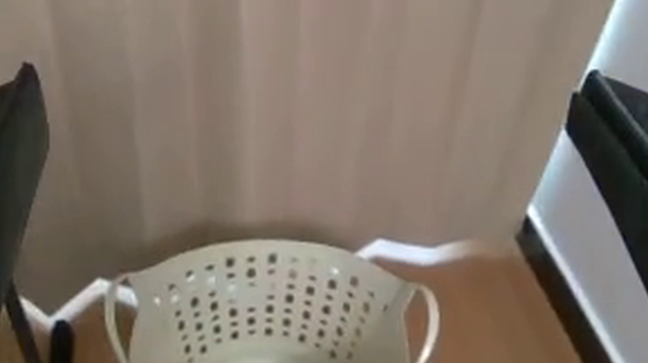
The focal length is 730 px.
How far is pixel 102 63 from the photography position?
1026mm

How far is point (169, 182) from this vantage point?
123.0 centimetres

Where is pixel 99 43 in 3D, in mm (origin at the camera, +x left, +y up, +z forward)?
(322, 199, 1000)

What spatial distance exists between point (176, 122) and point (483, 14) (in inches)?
20.01

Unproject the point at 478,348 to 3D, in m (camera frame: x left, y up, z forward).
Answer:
(-0.286, -0.310, 1.394)

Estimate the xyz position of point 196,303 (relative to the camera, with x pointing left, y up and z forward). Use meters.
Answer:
(0.224, -0.213, 1.257)

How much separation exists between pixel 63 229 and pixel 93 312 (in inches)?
7.68

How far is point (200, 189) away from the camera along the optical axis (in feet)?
4.12

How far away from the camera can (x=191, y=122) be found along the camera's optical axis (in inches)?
44.94

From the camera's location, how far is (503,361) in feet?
4.53

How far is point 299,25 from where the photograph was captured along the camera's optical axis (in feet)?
3.46

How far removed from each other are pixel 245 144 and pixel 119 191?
0.766 ft

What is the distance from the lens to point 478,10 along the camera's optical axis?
1107 millimetres

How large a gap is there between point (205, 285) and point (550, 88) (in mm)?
690

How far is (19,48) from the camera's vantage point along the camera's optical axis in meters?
0.97

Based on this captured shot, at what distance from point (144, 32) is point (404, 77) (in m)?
0.42

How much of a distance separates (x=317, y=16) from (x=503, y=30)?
1.010 feet

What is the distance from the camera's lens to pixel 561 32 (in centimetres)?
118.4
